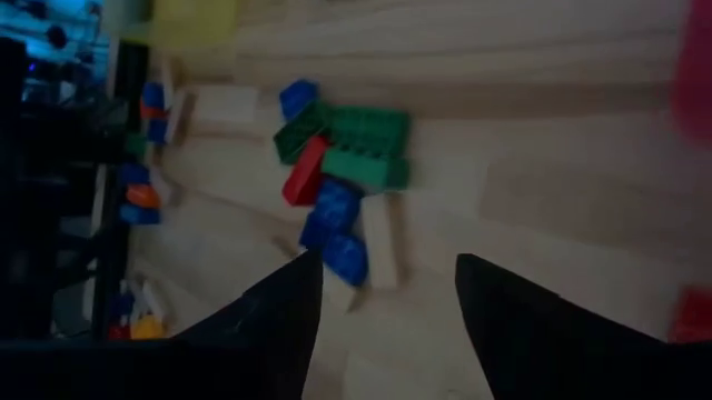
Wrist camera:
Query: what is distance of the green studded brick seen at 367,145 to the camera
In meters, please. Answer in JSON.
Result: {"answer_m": 0.284}
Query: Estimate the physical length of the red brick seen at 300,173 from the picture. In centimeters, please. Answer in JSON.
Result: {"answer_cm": 6.5}
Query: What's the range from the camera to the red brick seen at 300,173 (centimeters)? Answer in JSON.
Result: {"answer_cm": 31.3}
